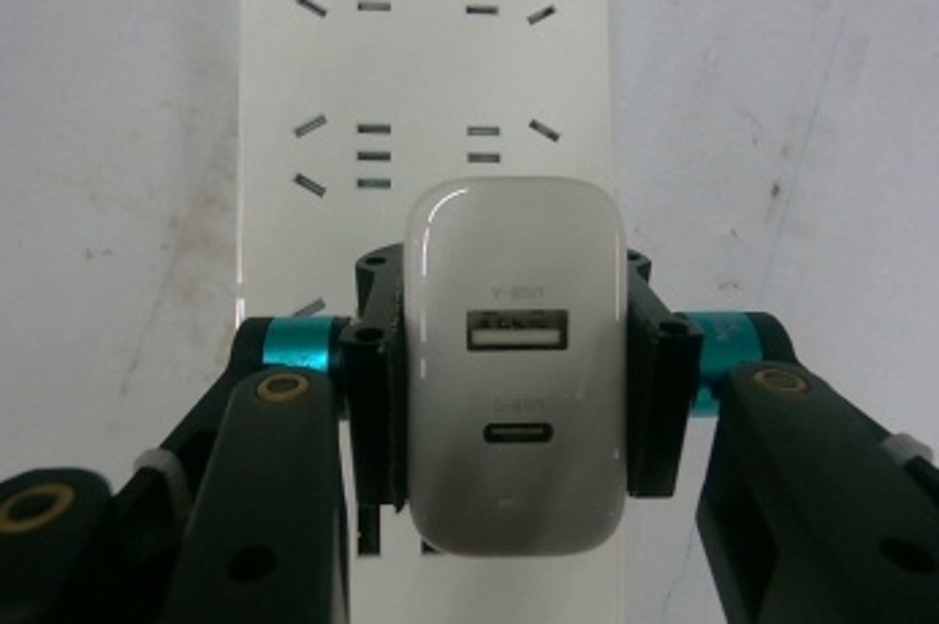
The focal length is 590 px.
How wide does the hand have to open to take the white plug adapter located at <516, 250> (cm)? 3.2cm
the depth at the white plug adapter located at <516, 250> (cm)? 8.8cm
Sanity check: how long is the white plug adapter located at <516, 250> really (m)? 0.057m
